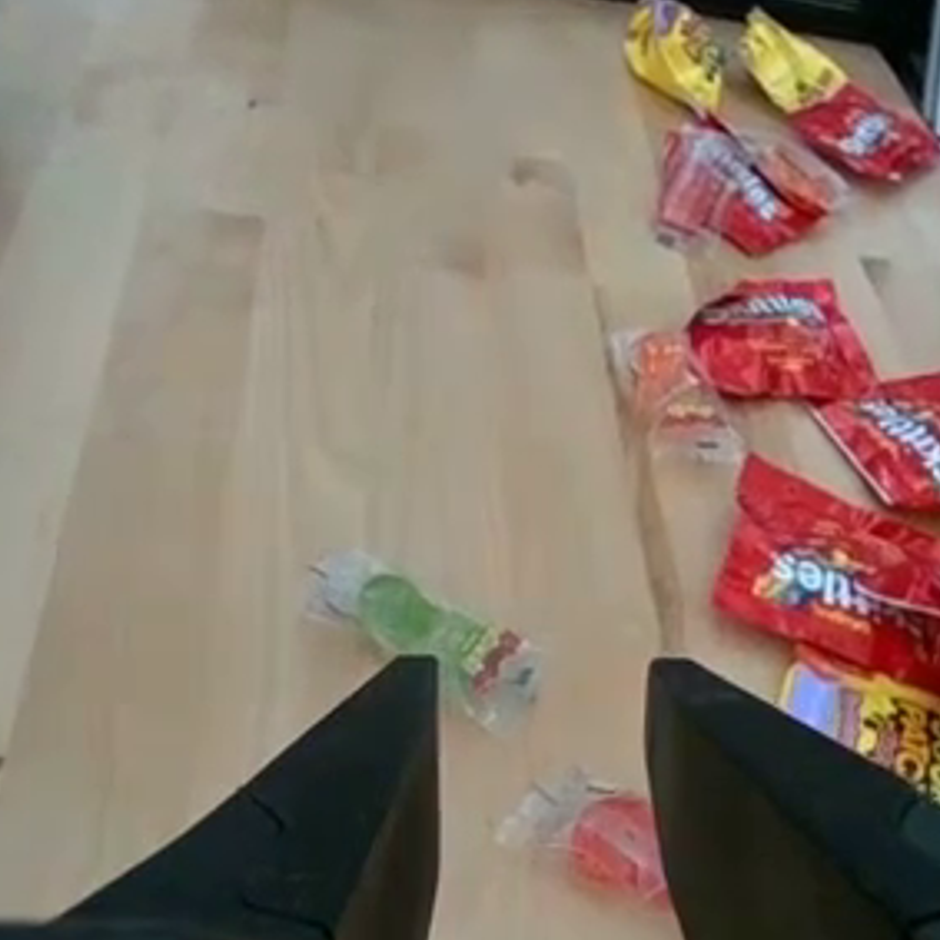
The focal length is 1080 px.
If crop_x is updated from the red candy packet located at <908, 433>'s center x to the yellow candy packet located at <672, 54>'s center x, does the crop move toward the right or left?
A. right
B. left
B.
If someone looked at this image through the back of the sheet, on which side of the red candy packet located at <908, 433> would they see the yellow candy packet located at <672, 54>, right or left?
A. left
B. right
B.
